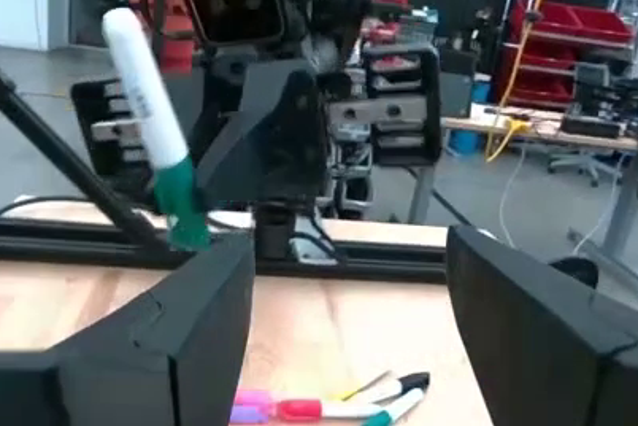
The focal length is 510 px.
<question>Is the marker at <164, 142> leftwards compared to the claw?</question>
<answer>Yes</answer>
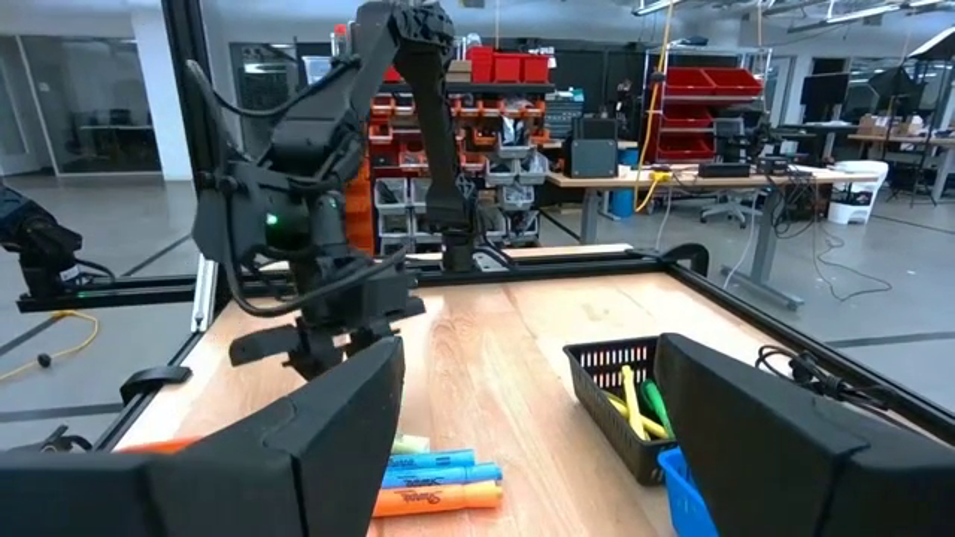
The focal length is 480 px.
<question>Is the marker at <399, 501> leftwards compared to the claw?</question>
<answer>Yes</answer>
